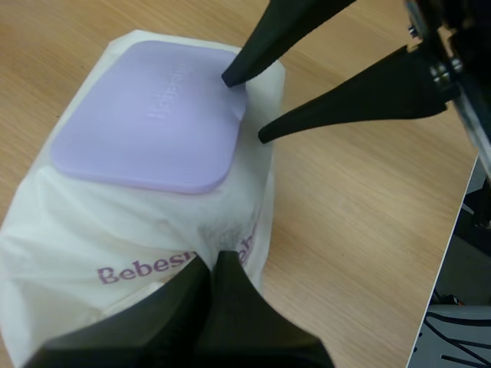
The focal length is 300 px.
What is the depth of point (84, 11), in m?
0.269
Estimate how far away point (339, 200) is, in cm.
24.1
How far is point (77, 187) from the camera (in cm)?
10.7
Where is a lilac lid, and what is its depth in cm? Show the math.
Position in the image: (149, 115)
Edges: (79, 104), (238, 127)
Apparent span = sqrt((238 - 79)**2 + (127 - 104)**2) = 161 px
Real span ~ 7.1 cm
Distance from the camera = focal length * real span / apparent span = 300 * 7.1 / 161 = 13.2 cm
